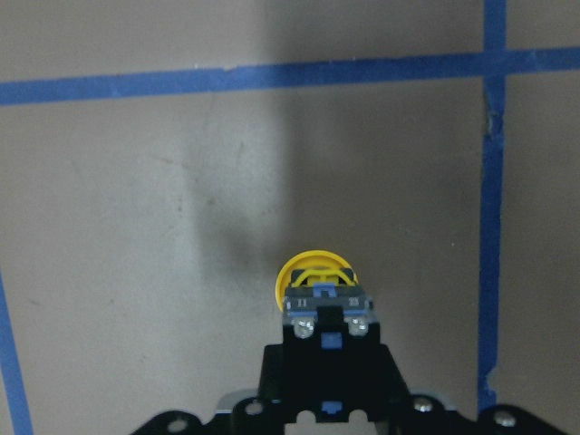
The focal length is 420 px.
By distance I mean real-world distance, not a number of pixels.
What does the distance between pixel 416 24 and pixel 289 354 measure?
0.488 ft

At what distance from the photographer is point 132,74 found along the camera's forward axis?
186mm

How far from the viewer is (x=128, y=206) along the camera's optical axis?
197 millimetres

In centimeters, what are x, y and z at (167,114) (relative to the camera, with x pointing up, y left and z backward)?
(4.7, 5.7, -19.0)

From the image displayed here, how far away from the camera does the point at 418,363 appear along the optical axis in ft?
0.702

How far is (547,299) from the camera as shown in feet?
0.686

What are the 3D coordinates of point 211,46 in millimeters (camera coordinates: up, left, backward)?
(76, 36, -185)

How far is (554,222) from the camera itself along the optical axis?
202mm

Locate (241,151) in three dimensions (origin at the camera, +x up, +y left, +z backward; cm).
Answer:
(3.1, 2.3, -19.3)

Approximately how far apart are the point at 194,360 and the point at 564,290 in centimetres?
18.8

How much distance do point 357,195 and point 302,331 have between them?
84 mm

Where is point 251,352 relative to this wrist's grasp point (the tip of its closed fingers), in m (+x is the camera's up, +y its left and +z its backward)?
(-0.009, 0.033, -0.051)

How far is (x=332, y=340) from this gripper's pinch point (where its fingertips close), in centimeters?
3.2

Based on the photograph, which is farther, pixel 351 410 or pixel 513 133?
pixel 513 133

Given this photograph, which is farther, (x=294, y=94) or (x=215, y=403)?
(x=215, y=403)

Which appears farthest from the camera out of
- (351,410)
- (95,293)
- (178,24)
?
(95,293)

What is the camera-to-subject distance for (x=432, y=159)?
19.5cm

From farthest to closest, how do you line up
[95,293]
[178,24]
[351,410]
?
[95,293], [178,24], [351,410]

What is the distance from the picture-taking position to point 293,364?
0.133m

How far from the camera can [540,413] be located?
0.220 m

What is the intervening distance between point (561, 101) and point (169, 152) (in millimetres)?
181

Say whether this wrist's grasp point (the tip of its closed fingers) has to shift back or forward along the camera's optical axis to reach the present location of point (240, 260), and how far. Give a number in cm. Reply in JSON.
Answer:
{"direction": "forward", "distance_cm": 4.2}

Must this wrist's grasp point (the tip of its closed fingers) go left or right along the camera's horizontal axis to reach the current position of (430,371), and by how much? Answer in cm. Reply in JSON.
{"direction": "right", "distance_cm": 5.8}

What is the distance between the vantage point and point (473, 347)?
0.213 metres

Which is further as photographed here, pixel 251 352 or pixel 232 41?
pixel 251 352

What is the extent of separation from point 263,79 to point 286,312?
0.105 metres
